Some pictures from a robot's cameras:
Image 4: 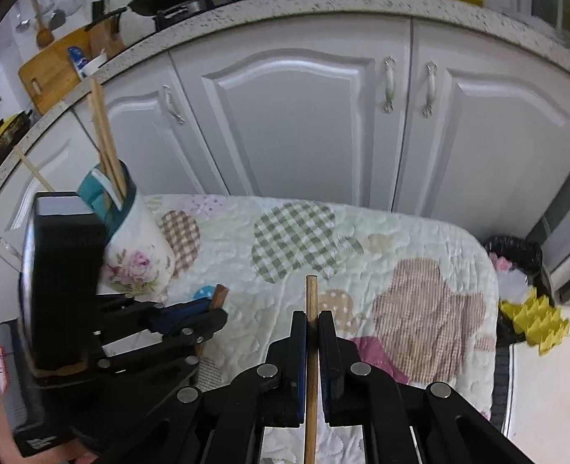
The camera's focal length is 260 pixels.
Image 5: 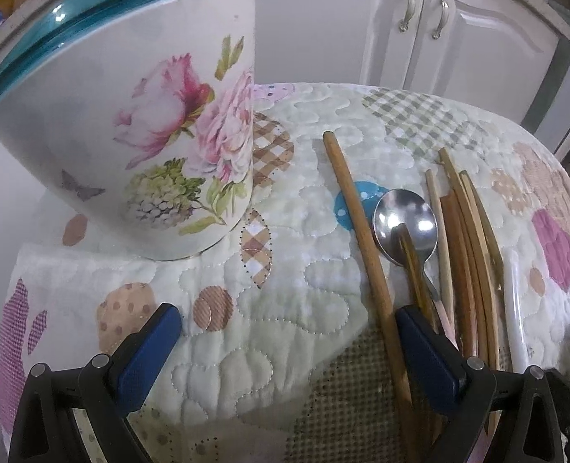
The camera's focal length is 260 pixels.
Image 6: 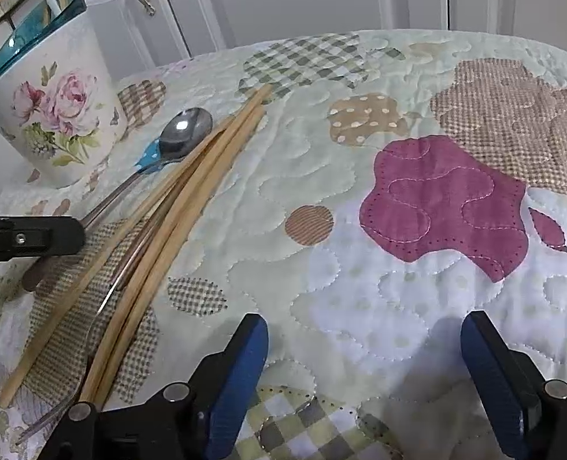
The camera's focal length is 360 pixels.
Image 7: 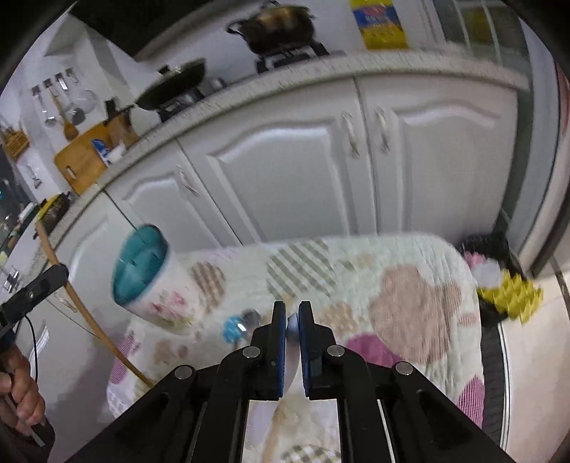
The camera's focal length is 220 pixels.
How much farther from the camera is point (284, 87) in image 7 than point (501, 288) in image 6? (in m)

0.222

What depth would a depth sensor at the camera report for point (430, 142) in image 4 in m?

0.428

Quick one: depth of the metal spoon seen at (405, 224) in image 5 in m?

0.122

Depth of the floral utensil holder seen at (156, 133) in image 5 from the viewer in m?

0.062

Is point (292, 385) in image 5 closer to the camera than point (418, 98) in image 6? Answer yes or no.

yes

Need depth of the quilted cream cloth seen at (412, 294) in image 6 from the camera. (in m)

0.123

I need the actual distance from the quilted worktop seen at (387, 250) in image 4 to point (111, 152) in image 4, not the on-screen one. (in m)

0.331

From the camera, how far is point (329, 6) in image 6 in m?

0.464

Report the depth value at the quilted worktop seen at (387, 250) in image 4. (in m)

0.264

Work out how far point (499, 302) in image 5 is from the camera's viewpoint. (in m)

0.105

